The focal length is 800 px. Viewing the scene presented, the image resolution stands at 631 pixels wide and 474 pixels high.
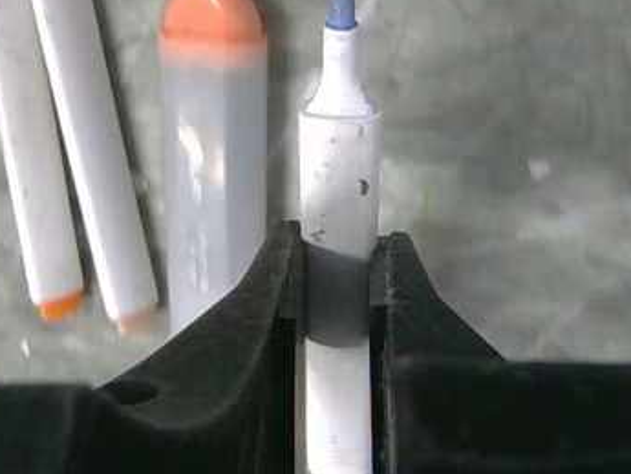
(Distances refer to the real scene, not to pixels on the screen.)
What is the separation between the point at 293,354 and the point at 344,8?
0.155 feet

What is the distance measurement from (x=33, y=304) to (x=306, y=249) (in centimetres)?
12.1

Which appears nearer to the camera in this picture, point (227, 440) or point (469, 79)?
point (227, 440)

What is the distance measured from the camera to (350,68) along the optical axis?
0.362 ft

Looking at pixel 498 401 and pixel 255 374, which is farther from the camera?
pixel 255 374

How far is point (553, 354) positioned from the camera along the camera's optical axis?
182 millimetres

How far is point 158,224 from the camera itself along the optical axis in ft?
0.660

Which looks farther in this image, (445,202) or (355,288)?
(445,202)

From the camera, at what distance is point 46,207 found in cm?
20.1

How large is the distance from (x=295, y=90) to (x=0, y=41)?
67 mm

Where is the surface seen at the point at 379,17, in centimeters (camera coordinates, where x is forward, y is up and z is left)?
(16.0, 4.5, -1.3)

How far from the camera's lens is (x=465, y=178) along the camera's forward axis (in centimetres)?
17.0

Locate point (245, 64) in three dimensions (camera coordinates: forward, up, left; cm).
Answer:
(16.3, 3.5, 1.4)

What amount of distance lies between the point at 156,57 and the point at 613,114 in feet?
0.331

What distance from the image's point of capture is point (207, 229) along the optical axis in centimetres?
18.0

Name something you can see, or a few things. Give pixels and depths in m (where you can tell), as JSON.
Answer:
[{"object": "thick clear pen", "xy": [211, 140]}, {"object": "white blue-tipped pen", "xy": [341, 145], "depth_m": 0.114}]

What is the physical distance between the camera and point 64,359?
23.3 centimetres

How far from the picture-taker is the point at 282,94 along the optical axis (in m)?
0.175
